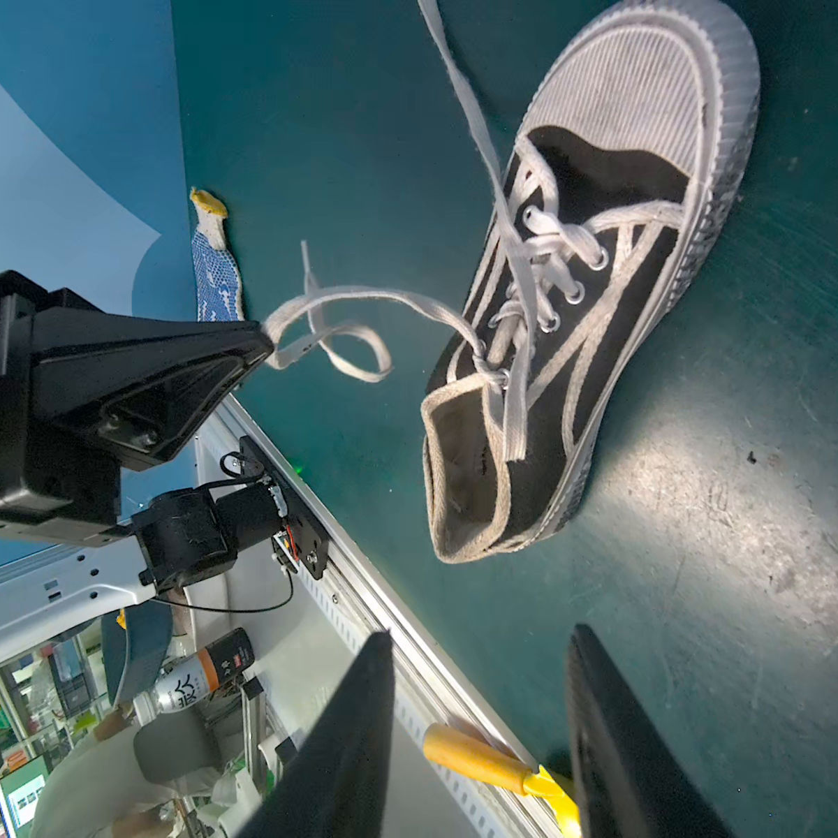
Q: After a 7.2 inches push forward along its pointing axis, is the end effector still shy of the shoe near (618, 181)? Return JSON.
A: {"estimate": false}
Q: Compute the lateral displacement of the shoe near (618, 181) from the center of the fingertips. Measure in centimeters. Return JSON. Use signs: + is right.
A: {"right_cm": 5.8}
